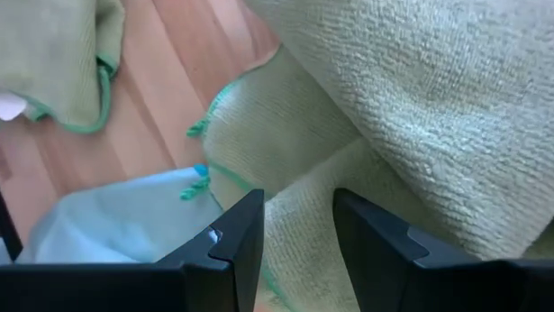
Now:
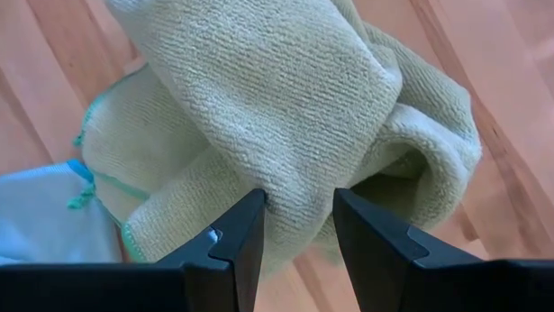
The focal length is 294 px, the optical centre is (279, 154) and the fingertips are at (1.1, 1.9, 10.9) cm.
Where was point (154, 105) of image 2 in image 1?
[289, 99]
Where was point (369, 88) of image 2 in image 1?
out of view
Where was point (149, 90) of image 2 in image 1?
[284, 82]
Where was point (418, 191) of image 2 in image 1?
out of view
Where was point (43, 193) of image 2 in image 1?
[166, 194]
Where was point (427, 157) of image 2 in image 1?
out of view
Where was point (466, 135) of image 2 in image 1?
out of view
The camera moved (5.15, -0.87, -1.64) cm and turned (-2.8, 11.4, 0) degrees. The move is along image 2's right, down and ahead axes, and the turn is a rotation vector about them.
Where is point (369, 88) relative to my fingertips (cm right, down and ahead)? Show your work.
Match in image 1: out of view, so can't triangulate
Depth: about 12.4 cm
Right of the camera = (x - centre x) * depth / focal length = (369 - 279) * 12.4 / 294 = 3.8 cm
Down from the camera = (y - centre y) * depth / focal length = (88 - 154) * 12.4 / 294 = -2.8 cm
From the fingertips = (right, down, depth) - fingertips = (3.8, -2.8, 12.4) - (1.1, 1.9, 10.9) = (2.7, -4.7, 1.5) cm
Would the fingertips close on that exact spot? no
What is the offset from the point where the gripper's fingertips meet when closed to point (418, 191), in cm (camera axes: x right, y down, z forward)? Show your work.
Match in image 1: out of view, so can't triangulate
Depth: about 13.6 cm
Right of the camera = (x - centre x) * depth / focal length = (418 - 279) * 13.6 / 294 = 6.4 cm
Down from the camera = (y - centre y) * depth / focal length = (191 - 154) * 13.6 / 294 = 1.7 cm
From the fingertips = (right, down, depth) - fingertips = (6.4, 1.7, 13.6) - (1.1, 1.9, 10.9) = (5.3, -0.2, 2.7) cm
Would the fingertips close on that exact spot? no
